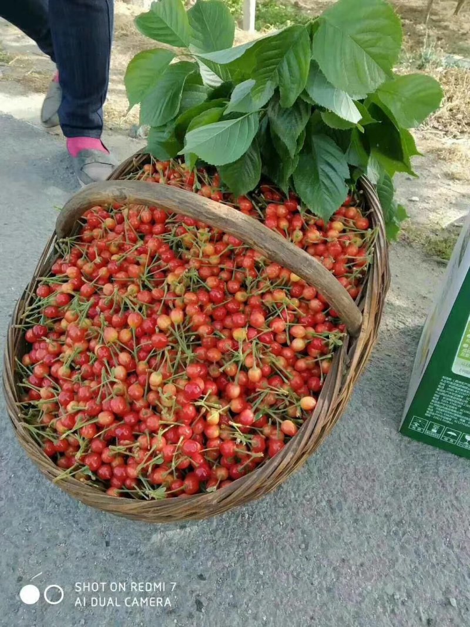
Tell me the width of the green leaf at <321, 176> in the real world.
2.8 inches
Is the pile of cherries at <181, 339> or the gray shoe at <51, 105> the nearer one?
the pile of cherries
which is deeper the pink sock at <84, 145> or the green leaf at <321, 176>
the pink sock
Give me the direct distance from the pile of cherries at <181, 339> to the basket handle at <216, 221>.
5.9 inches
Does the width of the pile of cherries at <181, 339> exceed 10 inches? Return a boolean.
true
